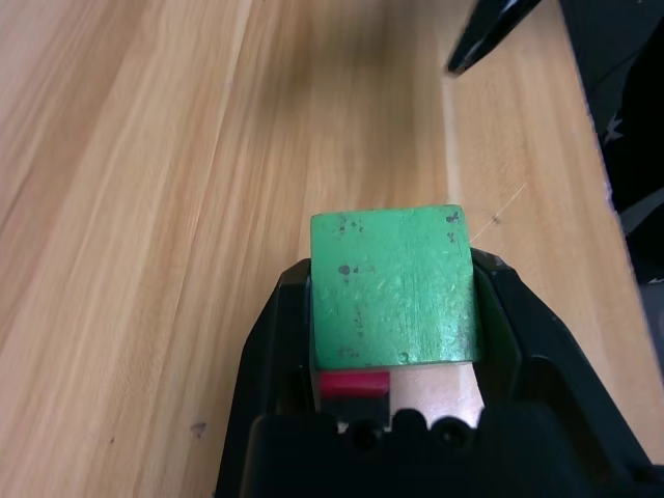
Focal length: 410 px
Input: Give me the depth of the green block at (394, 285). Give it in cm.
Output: 10.1
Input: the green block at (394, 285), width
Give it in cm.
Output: 4.0
